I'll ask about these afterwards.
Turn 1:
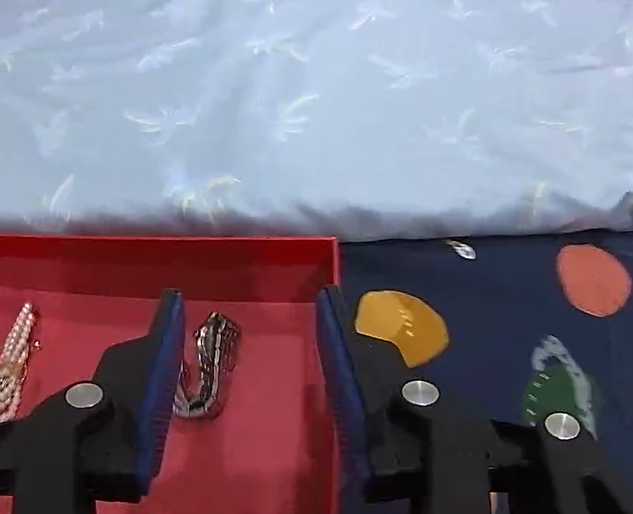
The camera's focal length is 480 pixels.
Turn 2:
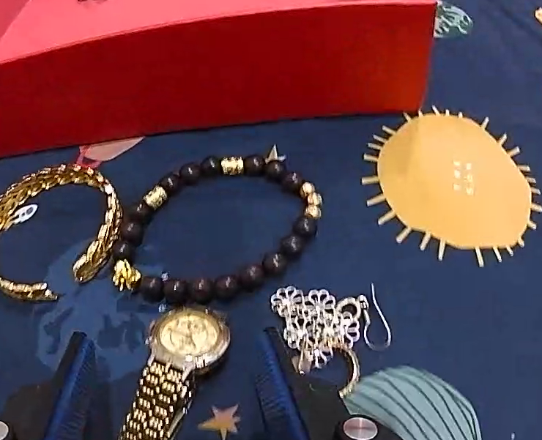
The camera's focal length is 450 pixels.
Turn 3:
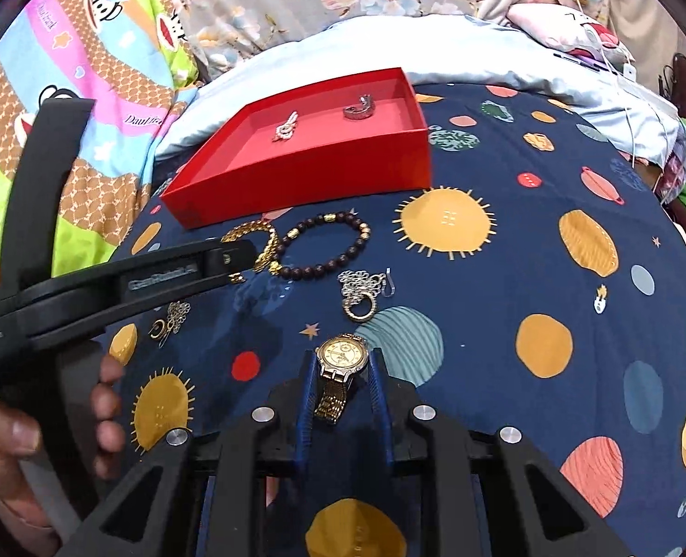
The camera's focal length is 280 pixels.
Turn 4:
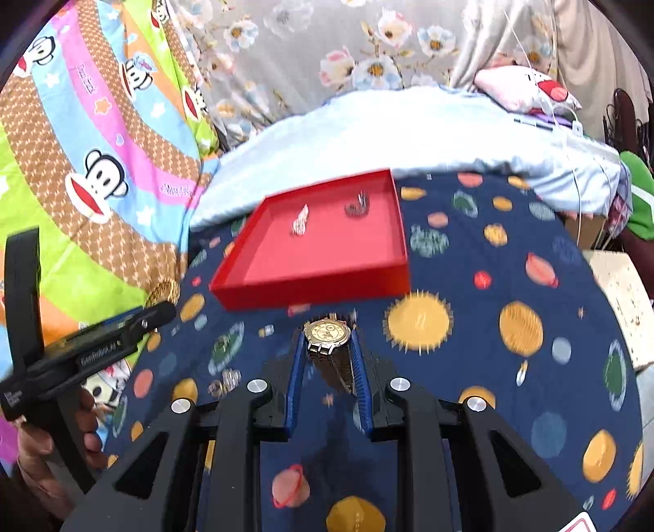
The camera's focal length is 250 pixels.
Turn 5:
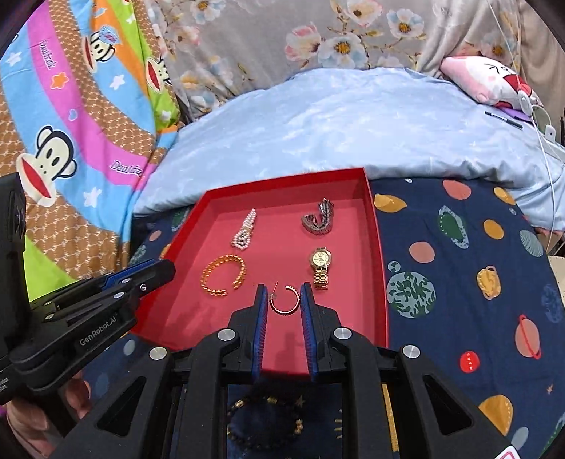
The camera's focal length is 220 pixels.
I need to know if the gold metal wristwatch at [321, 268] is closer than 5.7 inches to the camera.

No

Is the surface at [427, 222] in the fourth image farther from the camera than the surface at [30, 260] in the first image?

Yes

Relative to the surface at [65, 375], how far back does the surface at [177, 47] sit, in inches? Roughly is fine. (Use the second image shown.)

2

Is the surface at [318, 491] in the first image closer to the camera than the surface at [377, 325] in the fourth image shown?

Yes

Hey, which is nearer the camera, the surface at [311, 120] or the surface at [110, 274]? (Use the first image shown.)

surface at [110, 274]

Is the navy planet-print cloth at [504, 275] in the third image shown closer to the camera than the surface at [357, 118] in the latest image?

Yes

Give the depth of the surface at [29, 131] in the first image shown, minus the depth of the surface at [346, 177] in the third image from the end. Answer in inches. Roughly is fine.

3

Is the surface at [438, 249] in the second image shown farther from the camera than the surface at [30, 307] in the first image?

No

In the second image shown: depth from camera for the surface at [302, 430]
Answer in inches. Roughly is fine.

3

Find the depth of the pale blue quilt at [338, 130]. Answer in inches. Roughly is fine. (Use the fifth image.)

16

